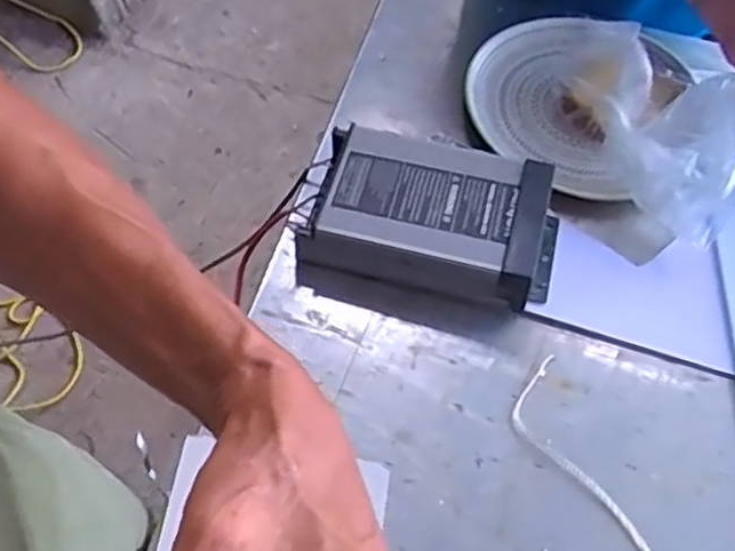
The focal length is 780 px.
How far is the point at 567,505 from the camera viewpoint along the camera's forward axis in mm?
524

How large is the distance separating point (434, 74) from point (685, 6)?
0.24 meters

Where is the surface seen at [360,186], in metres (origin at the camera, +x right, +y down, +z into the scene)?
(-0.005, -0.069, 0.609)

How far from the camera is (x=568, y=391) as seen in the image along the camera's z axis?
1.868 ft

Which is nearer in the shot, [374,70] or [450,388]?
[450,388]

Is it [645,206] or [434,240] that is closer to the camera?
[434,240]

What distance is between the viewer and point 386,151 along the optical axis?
2.012ft

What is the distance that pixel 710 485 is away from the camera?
1.737ft

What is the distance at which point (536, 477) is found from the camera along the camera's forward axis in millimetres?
535

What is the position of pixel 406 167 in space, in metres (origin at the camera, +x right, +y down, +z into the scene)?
(0.030, -0.084, 0.607)

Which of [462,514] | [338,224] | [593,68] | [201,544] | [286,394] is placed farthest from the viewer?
[593,68]

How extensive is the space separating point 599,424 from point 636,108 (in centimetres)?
28.5

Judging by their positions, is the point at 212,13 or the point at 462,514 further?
the point at 212,13

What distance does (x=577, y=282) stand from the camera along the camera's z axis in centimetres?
60.6

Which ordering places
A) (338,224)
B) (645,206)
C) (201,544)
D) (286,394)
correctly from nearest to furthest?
1. (201,544)
2. (286,394)
3. (338,224)
4. (645,206)

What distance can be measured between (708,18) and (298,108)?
112.4 cm

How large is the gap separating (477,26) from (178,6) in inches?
51.20

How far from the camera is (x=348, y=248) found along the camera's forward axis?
60.3 cm

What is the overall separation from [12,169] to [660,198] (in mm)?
488

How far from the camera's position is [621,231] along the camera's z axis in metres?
0.66

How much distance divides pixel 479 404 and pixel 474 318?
0.07m

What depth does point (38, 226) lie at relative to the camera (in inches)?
12.94

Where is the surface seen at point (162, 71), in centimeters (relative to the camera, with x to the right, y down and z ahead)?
(-46.4, -46.3, 176.9)
